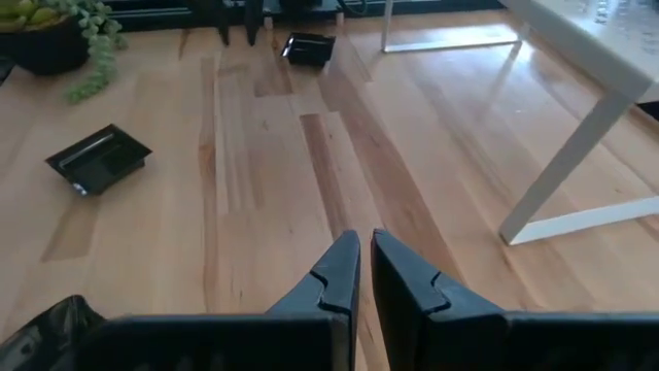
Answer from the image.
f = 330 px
> At what distance from the camera does the surface at column 199, row 285 appear?
(A) 23.5 centimeters
(B) 14.8 centimeters
(A) 23.5 centimeters
> What's the depth of the surface at column 436, row 95 in this frame?
(A) 21.2 centimeters
(B) 39.7 centimeters
(B) 39.7 centimeters
> What's the depth to the surface at column 626, row 243?
(A) 27.6 centimeters
(B) 19.4 centimeters
(A) 27.6 centimeters
> How far does the camera sit from the surface at column 240, row 244?
(A) 25.8 centimeters
(B) 57.2 centimeters
(C) 17.3 centimeters
(D) 38.4 centimeters
(A) 25.8 centimeters
> Which one's further back, the surface at column 349, row 34 or the surface at column 211, row 223?
(A) the surface at column 211, row 223
(B) the surface at column 349, row 34
(B) the surface at column 349, row 34
